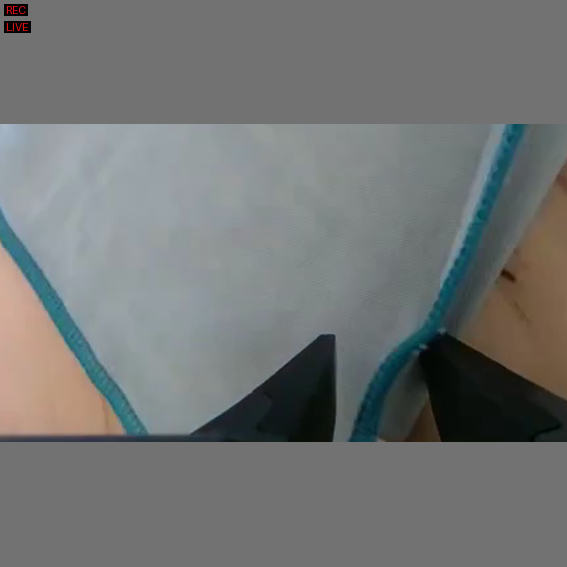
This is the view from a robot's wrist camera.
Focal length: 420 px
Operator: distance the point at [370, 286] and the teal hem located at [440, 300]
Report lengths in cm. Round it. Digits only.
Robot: 2
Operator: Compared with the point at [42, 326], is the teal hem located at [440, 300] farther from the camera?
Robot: no
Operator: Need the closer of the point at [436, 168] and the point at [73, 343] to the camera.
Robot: point at [436, 168]
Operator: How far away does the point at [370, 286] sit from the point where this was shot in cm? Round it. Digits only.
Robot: 11
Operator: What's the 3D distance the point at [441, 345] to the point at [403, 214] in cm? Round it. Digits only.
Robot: 4
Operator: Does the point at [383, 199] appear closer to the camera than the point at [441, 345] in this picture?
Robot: no
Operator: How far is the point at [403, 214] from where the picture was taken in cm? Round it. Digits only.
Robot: 11
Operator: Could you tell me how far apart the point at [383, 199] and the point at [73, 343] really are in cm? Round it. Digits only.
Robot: 12
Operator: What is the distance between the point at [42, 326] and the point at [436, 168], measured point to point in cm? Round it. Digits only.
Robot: 15
